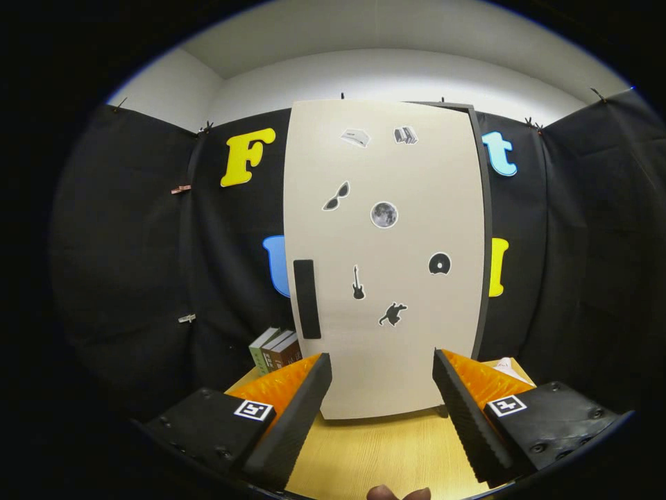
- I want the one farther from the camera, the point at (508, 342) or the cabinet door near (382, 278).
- Probably the point at (508, 342).
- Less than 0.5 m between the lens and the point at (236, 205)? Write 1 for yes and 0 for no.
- 0
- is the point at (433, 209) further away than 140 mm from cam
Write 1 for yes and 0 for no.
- 1
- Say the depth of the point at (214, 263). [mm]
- I'd say 871 mm.
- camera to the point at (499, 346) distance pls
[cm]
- I'd say 81.8 cm.
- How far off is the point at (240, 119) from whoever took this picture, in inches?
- That's 34.1 in.
